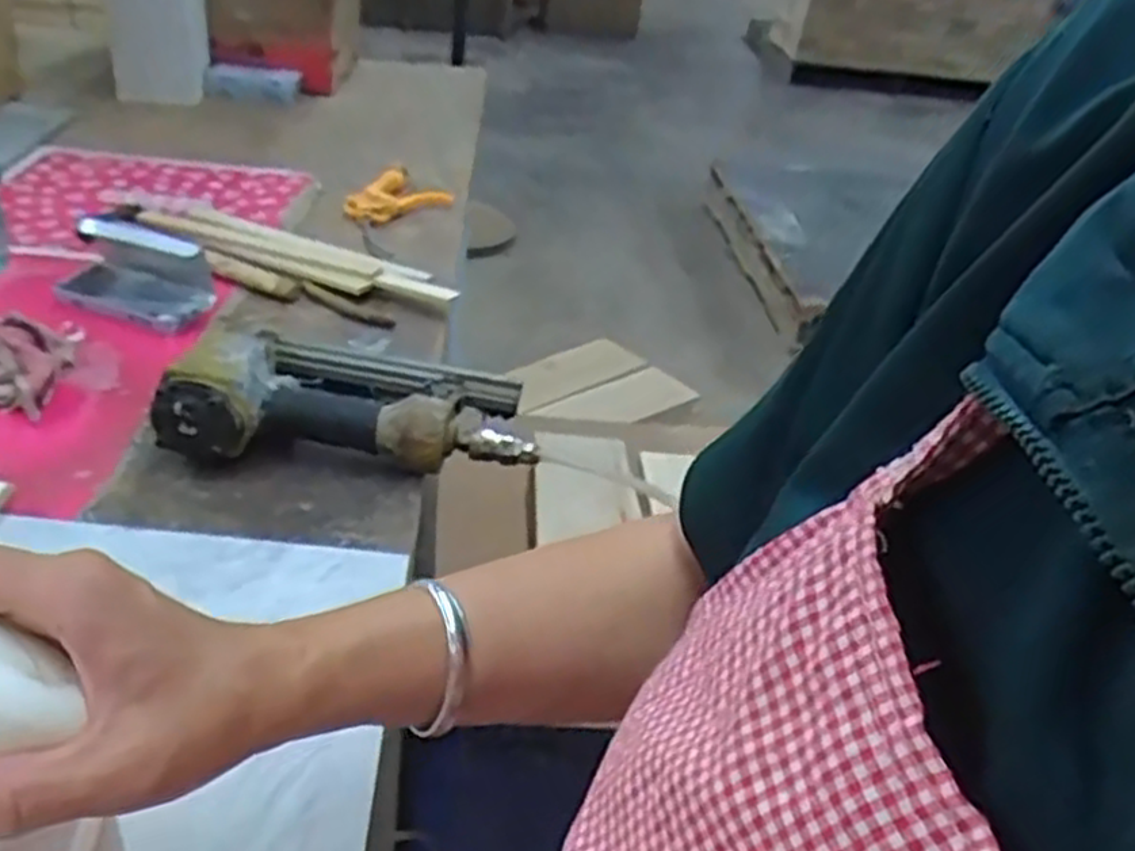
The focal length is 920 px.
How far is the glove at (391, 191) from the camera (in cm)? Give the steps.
Endpoints: (350, 219), (450, 192)
True span ~ 11.8 cm
Apparent span = sqrt((450 - 350)**2 + (219 - 192)**2) = 104 px
Distance from the camera = focal length * true span / apparent span = 920 * 11.8 / 104 = 104.4 cm
